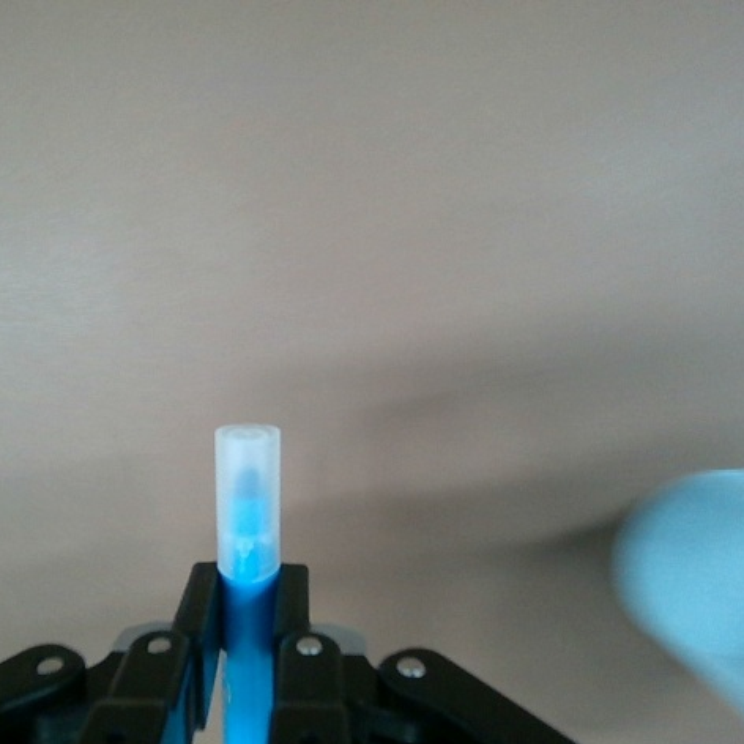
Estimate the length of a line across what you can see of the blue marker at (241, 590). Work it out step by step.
True span ≈ 1.2 cm
Edges: (224, 590), (273, 590)
Span in the image = 273 - 224 = 49 px
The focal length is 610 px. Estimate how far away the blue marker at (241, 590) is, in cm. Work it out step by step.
Distance from the camera = focal length × true span / span in the image = 610 × 1.2 / 49 = 14.9 cm
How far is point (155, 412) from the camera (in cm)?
25.7
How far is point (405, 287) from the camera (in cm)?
25.0
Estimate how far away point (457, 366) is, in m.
0.252
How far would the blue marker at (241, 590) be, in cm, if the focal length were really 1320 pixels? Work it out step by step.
Distance from the camera = focal length × true span / span in the image = 1320 × 1.2 / 49 = 32.3 cm
